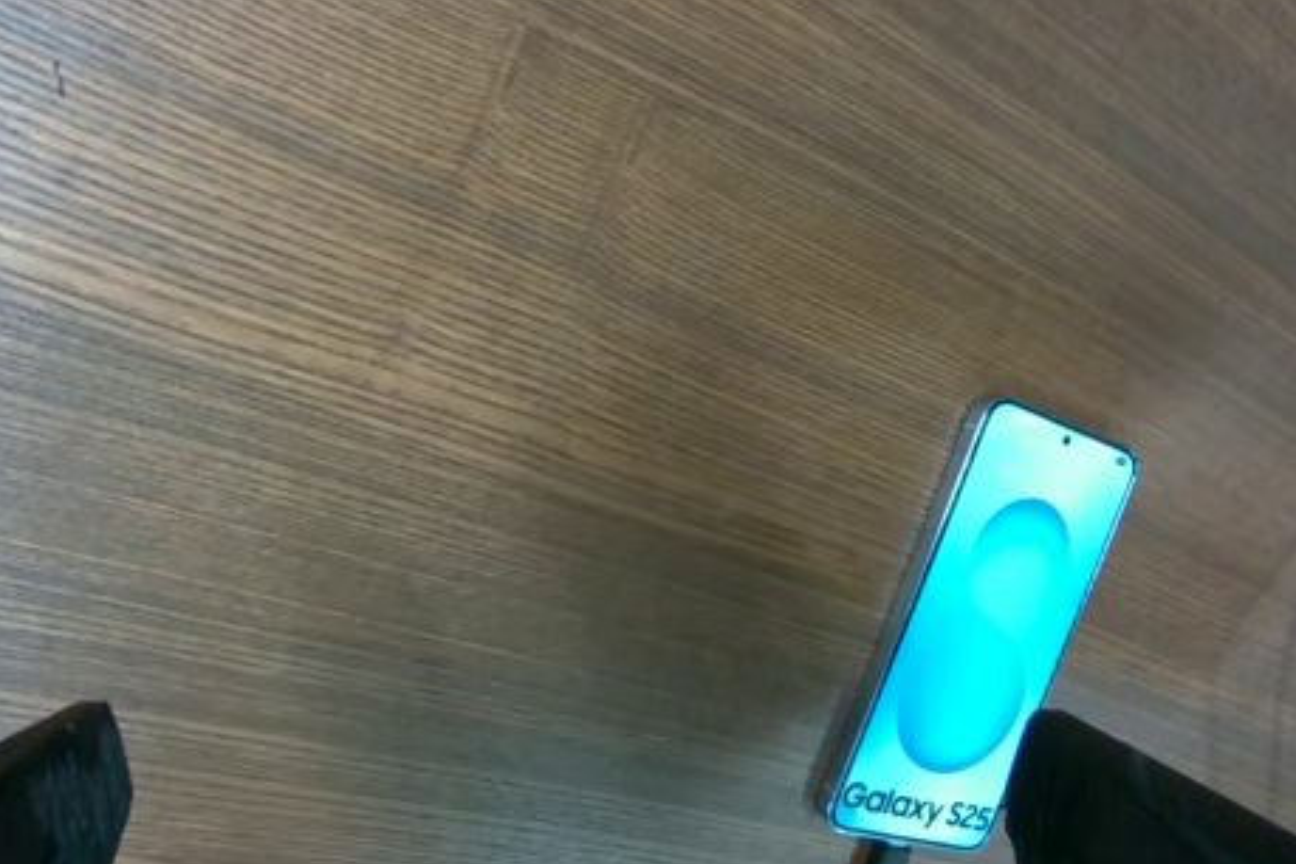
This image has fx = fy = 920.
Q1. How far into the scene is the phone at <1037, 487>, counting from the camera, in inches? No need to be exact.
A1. Approximately 11 inches

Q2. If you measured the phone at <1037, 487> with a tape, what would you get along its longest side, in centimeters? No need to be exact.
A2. Approximately 14 centimeters

